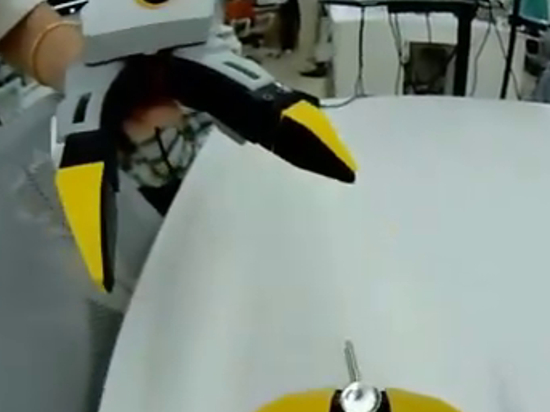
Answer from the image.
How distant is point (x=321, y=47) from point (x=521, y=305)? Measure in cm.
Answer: Best guess: 358.4 cm.
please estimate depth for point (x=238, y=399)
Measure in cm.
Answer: Close to 15.8 cm.
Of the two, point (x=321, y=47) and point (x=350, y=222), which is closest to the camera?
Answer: Point (x=350, y=222) is closer to the camera.
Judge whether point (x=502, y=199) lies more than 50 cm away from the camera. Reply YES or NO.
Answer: NO.
